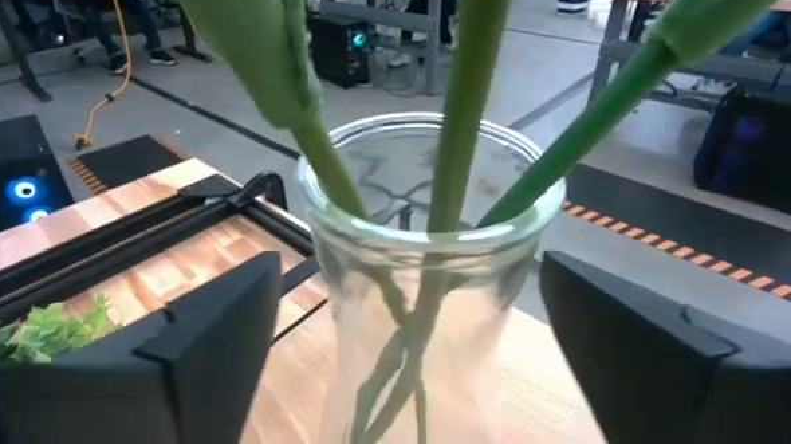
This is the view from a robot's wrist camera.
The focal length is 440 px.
Query: In this photo, with respect to the vase at x=390, y=263, does the green stem at x=653, y=62 appear left or right?
Result: Right
Query: The vase at x=390, y=263 won't move. To reach it, does the green stem at x=653, y=62 go up or down in the image?
Result: Down
